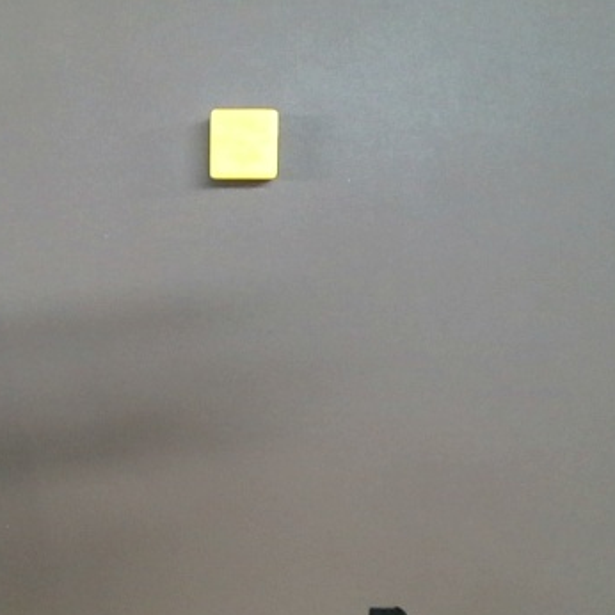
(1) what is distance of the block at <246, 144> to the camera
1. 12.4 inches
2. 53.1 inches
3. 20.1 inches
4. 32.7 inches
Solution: 3
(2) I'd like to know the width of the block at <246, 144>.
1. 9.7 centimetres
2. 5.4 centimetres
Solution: 2
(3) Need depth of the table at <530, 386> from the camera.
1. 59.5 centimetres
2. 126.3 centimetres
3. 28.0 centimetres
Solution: 1
